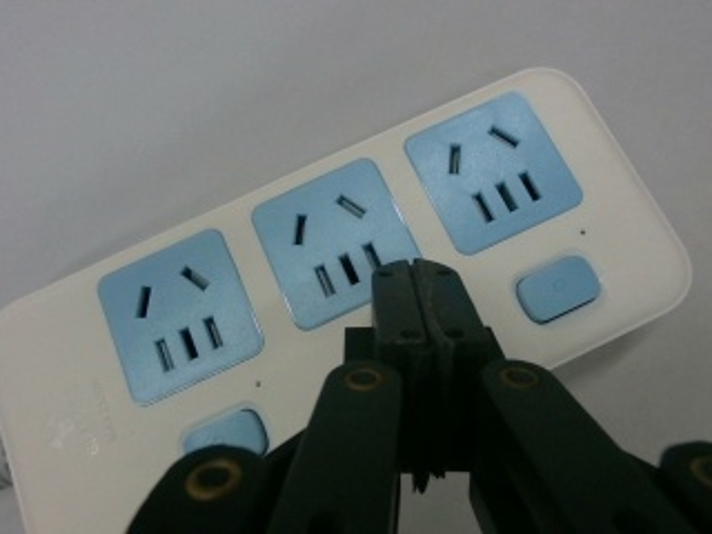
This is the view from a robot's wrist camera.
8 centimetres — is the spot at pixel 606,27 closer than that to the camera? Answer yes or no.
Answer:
no
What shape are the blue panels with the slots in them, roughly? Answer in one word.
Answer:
Square
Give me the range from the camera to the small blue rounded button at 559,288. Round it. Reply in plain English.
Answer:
11 centimetres or so.
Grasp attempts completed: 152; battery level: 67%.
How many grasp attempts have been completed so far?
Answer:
152 grasp attempts
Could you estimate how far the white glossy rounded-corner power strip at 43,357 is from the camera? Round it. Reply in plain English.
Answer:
Depth: 12 centimetres.
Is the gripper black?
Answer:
Yes, it is black.
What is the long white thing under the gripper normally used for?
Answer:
It is used to supply electricity to several plugged-in devices at once.
